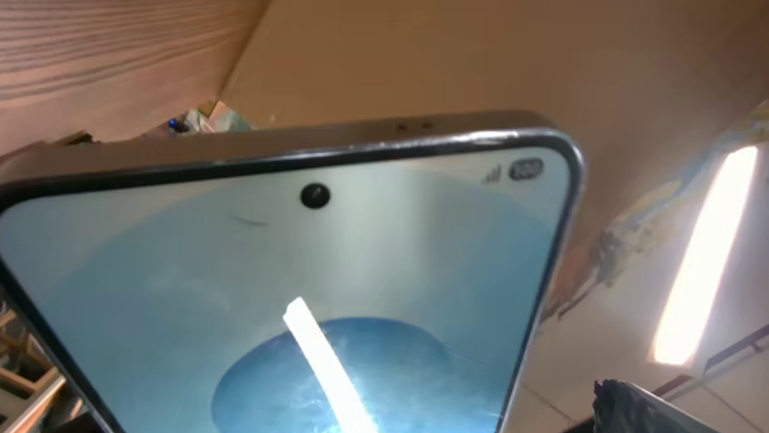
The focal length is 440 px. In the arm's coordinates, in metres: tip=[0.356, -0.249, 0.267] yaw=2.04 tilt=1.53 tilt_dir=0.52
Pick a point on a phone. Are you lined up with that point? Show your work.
Phone: at (273, 283)
Where the gripper would land, going straight down: (395, 398)
Offset right in the picture ≈ 0.022 m (measured parallel to the ground, though from here the point appears left of the landing spot)
Offset up in the picture ≈ 0.023 m
Picture right, in the arm's axes = (cos(yaw), sin(yaw)) = (cos(2.04), sin(2.04)) = (-0.452, 0.892)
Picture up, in the arm's axes = (-sin(yaw), cos(yaw)) = (-0.892, -0.452)
Move = offset right * picture right + offset up * picture up = 0.022 * (-0.452, 0.892) + 0.023 * (-0.892, -0.452) = (-0.030, 0.009) m
Goal = tip + move = (0.356, -0.249) + (-0.030, 0.009) = (0.326, -0.240) m
Distance to move = sqrt((-0.030)^2 + 0.009^2) = 0.031 m
Lined up (within 0.02 m)? 0.031 >= 0.02, so no
